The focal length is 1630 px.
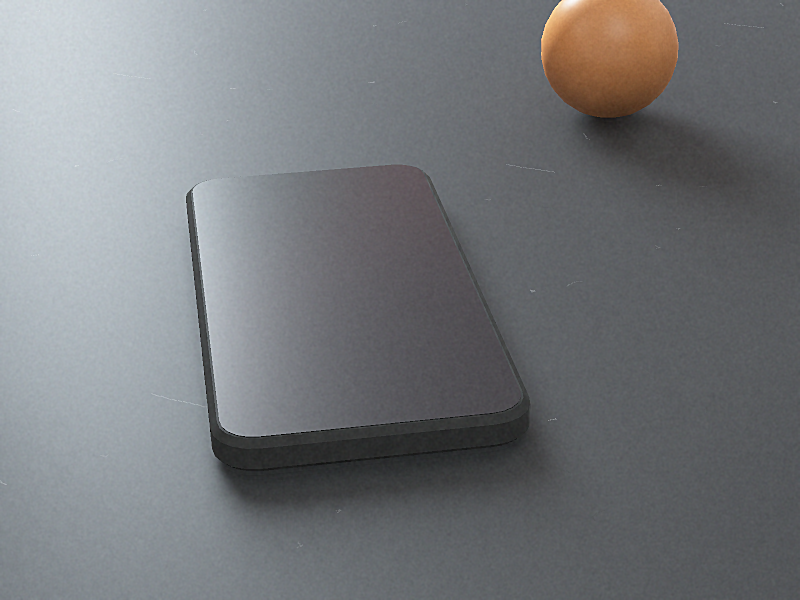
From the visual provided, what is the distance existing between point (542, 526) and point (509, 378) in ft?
0.147

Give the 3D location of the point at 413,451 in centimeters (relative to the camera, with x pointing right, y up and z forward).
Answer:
(0.3, -3.2, 34.2)

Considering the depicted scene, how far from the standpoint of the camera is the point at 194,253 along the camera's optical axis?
41.8 cm

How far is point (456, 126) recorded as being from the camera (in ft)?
1.684

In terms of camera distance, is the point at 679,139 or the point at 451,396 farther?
the point at 679,139

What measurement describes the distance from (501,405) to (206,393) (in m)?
0.065

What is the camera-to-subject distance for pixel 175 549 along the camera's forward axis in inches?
12.45

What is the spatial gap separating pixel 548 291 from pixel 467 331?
4.3cm

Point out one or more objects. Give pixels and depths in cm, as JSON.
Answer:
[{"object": "ball", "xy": [609, 54], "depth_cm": 49.0}]

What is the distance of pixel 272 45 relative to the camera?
0.588 meters

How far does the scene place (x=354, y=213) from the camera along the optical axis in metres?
0.435

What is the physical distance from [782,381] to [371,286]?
0.100 m

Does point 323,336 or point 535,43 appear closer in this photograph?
point 323,336

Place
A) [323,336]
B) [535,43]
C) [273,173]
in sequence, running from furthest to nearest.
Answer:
[535,43], [273,173], [323,336]

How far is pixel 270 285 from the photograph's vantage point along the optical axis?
39.8 cm

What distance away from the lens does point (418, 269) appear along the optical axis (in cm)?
40.5

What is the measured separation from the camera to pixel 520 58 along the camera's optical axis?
0.570 metres

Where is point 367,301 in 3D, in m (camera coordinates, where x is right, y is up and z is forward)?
(-0.008, 0.000, 0.390)
